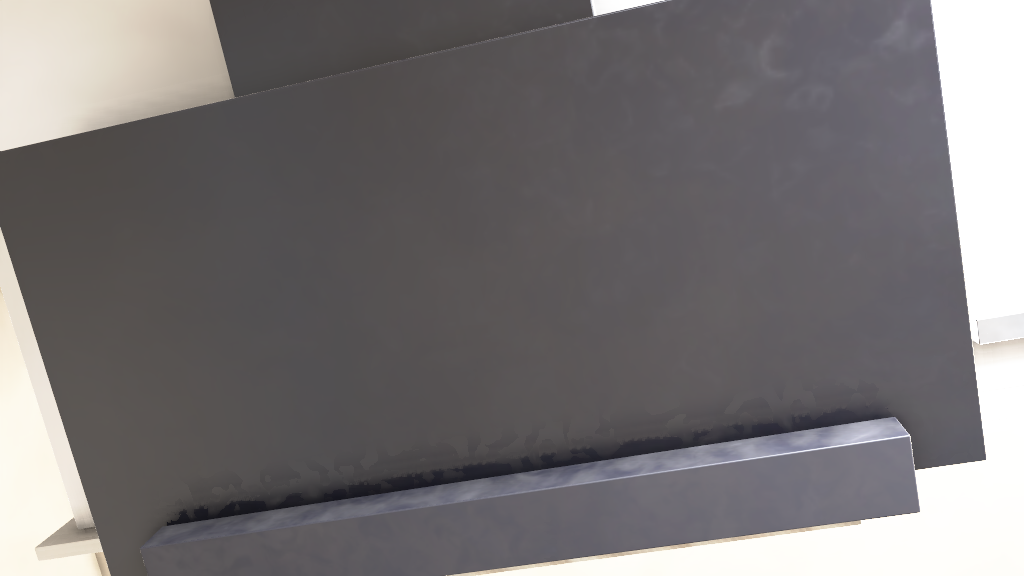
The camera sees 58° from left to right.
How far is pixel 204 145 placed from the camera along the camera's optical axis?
3.111ft

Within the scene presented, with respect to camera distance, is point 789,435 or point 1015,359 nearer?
point 789,435

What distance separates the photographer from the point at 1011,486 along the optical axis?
203.5 cm

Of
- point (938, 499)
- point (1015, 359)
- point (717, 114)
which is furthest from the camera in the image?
point (938, 499)

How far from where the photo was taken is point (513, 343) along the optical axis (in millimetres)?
954

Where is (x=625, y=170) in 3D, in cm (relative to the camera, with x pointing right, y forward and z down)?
(11.0, 90.3, -11.4)

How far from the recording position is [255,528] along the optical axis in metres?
0.986

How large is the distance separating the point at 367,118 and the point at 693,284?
362 mm

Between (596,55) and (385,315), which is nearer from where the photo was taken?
(596,55)

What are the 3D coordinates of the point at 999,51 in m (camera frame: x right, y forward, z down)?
(0.527, 1.005, -0.256)

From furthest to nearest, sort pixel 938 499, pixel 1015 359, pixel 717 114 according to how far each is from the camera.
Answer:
pixel 938 499 → pixel 1015 359 → pixel 717 114

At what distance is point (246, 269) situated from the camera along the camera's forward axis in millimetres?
971

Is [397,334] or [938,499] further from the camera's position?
[938,499]

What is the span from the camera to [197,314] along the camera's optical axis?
0.989m

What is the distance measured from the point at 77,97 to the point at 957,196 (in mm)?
1046

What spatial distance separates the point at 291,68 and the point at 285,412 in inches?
14.59

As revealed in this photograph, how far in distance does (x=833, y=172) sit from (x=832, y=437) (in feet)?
0.841

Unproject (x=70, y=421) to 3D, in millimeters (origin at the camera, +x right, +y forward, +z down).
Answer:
(-492, 1035, 149)

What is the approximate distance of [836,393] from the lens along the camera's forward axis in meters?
0.924

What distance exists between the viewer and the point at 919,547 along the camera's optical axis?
2.090 metres

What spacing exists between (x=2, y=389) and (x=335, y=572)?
4.996 feet

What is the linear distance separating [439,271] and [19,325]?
636mm

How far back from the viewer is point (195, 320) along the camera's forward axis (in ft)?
3.250
